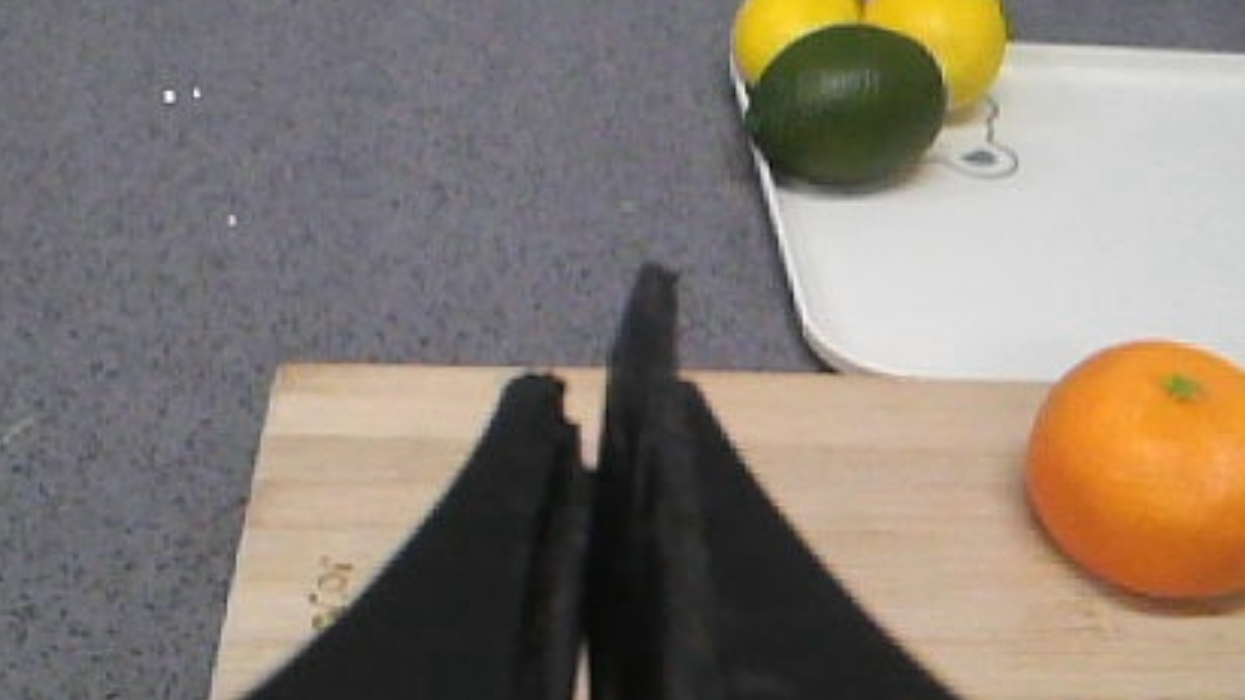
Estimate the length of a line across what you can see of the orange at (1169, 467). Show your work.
True size ≈ 7.1 cm
Edges: (1169, 343), (1169, 598)
Size in the image = 598 − 343 = 255 px
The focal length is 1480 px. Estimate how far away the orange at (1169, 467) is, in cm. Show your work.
Distance from the camera = focal length × true size ÷ size in the image = 1480 × 7.1 ÷ 255 = 41.2 cm
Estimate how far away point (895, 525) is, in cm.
43.9
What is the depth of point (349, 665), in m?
0.076
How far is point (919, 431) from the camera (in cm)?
47.6
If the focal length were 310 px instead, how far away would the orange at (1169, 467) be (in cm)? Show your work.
Distance from the camera = focal length × true size ÷ size in the image = 310 × 7.1 ÷ 255 = 8.6 cm
